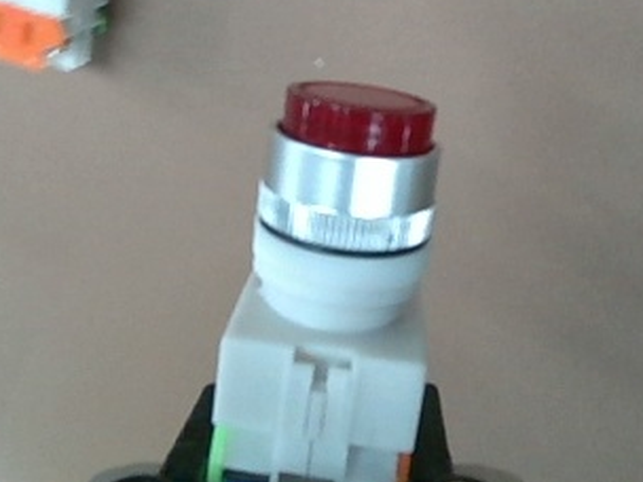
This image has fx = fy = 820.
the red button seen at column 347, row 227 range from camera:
0.118 m
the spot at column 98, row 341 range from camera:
0.357 m
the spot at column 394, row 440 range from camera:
0.124 m
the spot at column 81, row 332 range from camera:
0.357 m
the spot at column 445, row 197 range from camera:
0.287 m
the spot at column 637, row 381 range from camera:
0.301 m
